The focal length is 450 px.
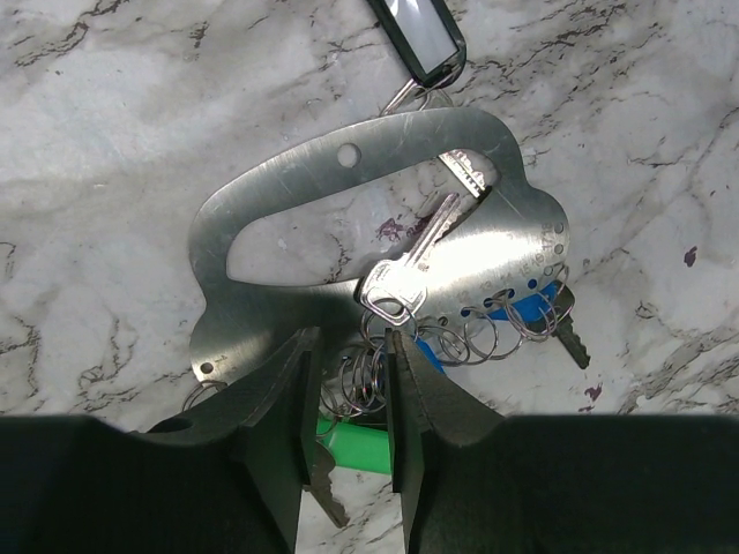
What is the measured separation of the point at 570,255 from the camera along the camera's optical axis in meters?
0.193

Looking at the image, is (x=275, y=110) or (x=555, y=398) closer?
(x=275, y=110)

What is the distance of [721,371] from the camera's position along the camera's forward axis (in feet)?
0.800

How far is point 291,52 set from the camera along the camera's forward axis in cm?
14.1

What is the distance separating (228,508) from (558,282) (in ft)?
0.539

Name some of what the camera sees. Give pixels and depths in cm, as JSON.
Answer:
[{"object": "flat metal plate", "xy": [289, 195], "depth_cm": 15.3}, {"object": "dark tag", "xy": [416, 32], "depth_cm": 14.9}, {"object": "keys", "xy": [407, 263], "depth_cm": 16.8}]

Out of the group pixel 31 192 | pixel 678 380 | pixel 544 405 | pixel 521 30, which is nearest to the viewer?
pixel 31 192

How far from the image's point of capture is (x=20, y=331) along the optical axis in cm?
14.0

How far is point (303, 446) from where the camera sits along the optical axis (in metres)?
0.119

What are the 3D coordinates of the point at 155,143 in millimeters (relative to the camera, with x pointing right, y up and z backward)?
(-67, 42, -137)

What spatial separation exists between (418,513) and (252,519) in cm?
2.7

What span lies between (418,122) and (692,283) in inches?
6.40

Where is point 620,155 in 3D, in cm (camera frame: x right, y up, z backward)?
(10.3, 5.3, -18.6)

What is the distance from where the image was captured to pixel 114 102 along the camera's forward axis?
5.16 inches

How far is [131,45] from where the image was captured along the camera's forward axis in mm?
128

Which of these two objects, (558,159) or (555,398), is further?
(555,398)

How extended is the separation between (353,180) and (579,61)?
0.098 metres

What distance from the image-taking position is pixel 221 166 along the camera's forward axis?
0.144 m
